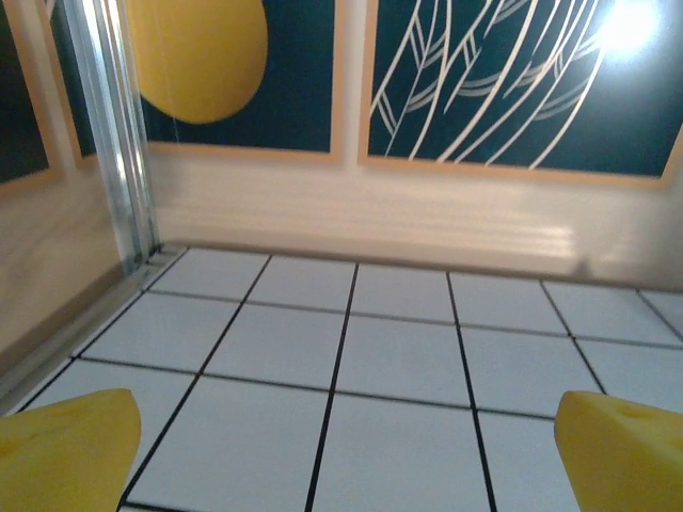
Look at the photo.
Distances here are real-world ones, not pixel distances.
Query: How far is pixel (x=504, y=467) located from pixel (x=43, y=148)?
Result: 45.7 centimeters
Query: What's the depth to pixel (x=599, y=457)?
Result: 8.0 centimeters
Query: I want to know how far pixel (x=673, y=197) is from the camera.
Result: 43.6 centimeters
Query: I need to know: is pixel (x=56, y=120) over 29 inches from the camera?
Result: no
